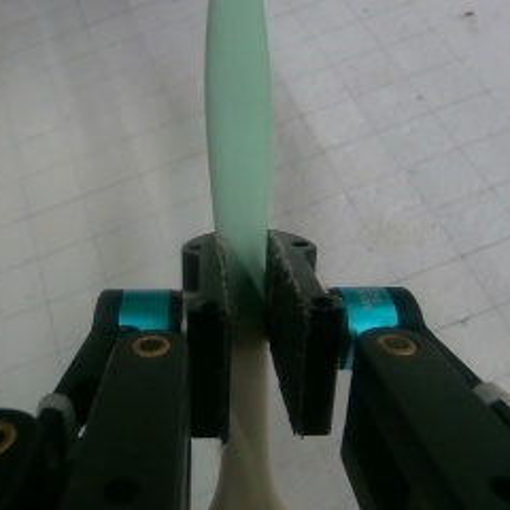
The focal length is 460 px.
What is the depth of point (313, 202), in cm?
17.5
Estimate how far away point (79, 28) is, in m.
0.233
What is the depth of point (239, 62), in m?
0.106
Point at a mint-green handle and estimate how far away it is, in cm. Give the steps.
Pixel: (236, 77)
Edges: (211, 163), (268, 163)
Apparent size = 268 - 211 = 57 px
True size: about 1.2 cm
Depth = focal length * true size / apparent size = 460 * 1.2 / 57 = 9.7 cm
